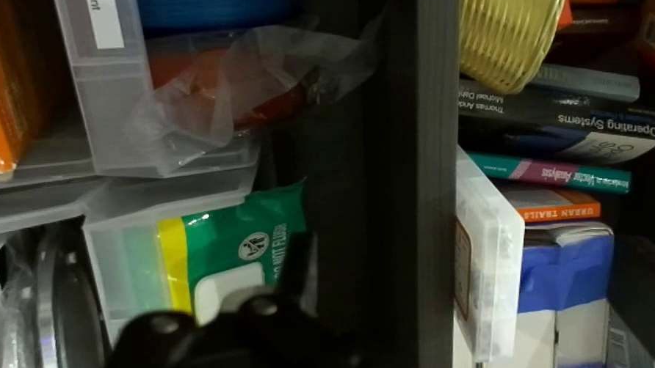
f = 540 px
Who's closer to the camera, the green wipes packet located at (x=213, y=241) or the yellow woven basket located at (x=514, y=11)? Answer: yellow woven basket
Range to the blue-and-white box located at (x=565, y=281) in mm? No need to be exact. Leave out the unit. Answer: 477
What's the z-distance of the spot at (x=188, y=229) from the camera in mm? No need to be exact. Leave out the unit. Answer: 431
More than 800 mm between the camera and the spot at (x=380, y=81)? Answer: no
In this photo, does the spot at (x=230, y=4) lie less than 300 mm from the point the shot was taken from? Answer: no
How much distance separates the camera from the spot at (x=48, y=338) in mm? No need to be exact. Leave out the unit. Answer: 402
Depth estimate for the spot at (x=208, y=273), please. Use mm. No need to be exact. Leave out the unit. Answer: 456
